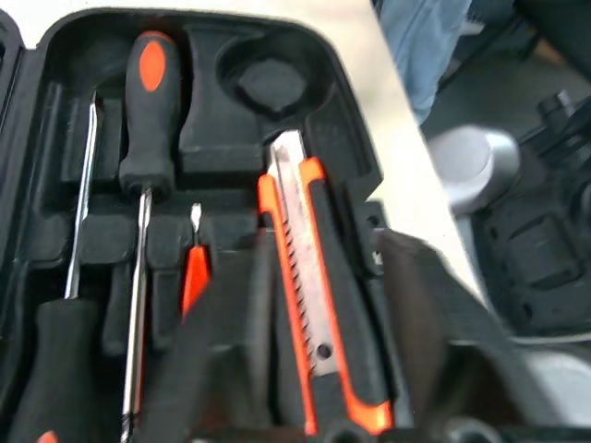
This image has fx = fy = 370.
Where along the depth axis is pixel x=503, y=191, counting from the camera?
336 millimeters

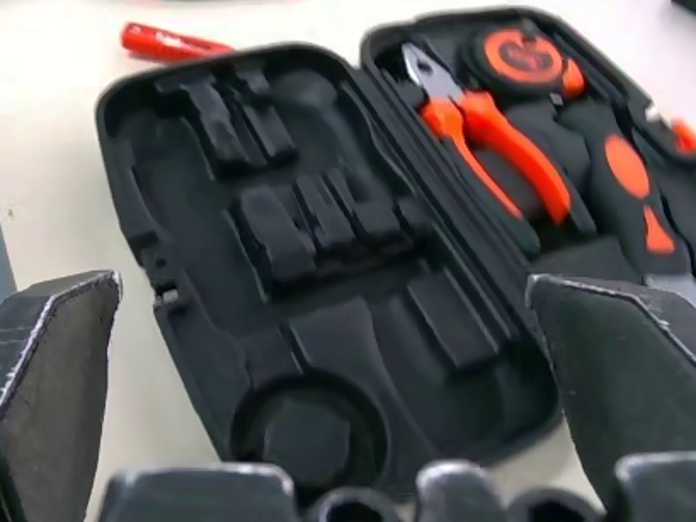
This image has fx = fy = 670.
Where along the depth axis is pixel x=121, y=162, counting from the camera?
299 millimeters

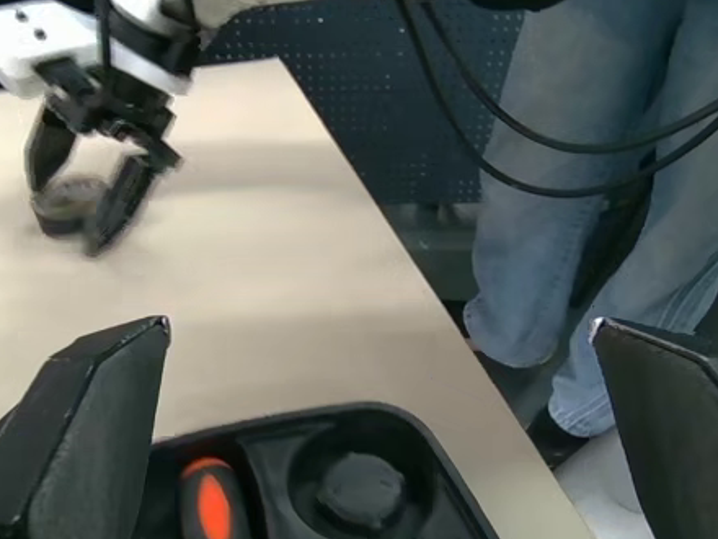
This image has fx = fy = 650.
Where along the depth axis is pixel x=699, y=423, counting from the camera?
76 millimeters

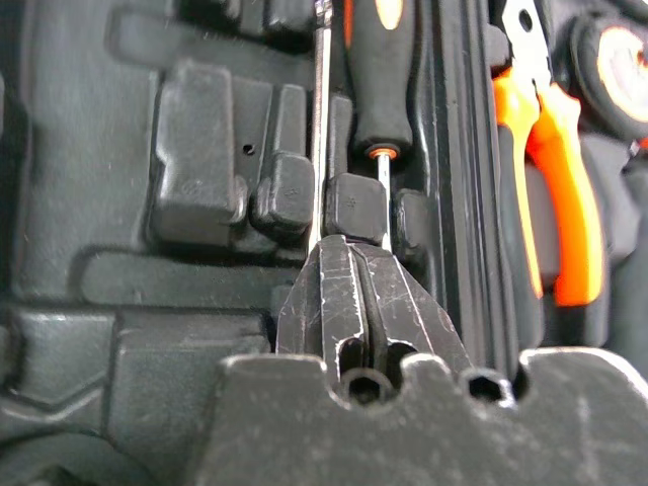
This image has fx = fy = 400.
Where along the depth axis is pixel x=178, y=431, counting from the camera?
87 millimeters

